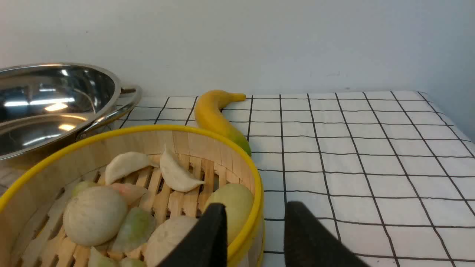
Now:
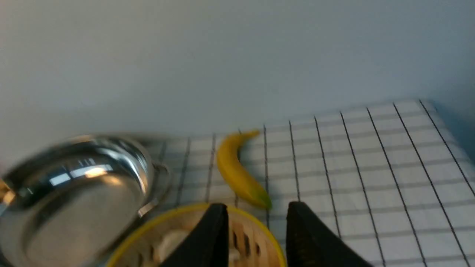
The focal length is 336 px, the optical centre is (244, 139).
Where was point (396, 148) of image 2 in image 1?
[394, 125]
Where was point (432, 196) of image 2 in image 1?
[437, 168]
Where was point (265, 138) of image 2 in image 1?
[252, 102]
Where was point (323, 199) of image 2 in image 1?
[310, 157]
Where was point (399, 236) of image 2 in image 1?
[397, 197]
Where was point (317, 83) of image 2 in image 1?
[316, 51]
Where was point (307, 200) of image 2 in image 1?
[291, 156]
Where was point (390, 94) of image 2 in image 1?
[390, 80]
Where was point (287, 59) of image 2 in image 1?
[289, 14]
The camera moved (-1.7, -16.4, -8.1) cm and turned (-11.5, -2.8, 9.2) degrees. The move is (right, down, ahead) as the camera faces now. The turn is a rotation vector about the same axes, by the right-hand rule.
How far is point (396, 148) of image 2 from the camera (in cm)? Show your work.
Match in image 1: (394, 125)
Lens distortion: small
Without the rotation = (394, 125) rotated by (11.5, 2.8, -9.2) degrees = (410, 28)
Parallax in y = 28 − 148 = -120 px
Pixels from centre = 28 − 139 = -111 px
Depth = (focal length × move down − pixels from centre × move ahead) ÷ parallax = (336 × (-16.4) − (-111) × (-8.1)) ÷ (-120) = (-5510.4 − 899.1) ÷ (-120) = -6409.5 ÷ (-120) = 53.4 cm
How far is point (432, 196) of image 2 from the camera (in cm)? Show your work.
Match in image 1: (437, 168)
Lens distortion: small
Without the rotation = (437, 168) rotated by (11.5, 2.8, -9.2) degrees = (459, 66)
Parallax in y = 66 − 196 = -130 px
Pixels from centre = 66 − 139 = -73 px
Depth = (focal length × move down − pixels from centre × move ahead) ÷ parallax = (336 × (-16.4) − (-73) × (-8.1)) ÷ (-130) = (-5510.4 − 591.3) ÷ (-130) = -6101.7 ÷ (-130) = 46.9 cm
